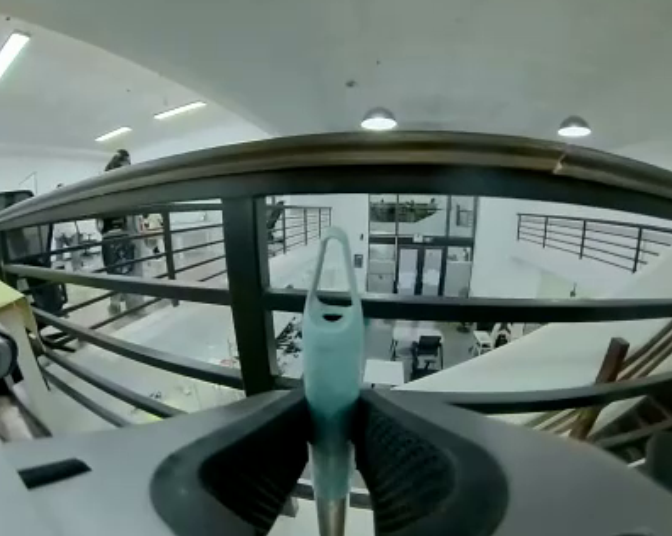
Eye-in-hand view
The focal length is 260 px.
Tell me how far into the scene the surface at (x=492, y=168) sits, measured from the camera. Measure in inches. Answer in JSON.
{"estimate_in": 11.0}
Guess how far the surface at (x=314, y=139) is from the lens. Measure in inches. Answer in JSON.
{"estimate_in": 12.2}
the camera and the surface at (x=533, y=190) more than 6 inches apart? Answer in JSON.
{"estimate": true}
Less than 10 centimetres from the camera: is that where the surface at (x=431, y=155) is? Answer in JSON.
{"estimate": false}
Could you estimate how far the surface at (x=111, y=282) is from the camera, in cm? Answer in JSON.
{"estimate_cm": 47.2}
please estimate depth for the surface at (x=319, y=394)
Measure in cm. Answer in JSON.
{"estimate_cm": 9.2}
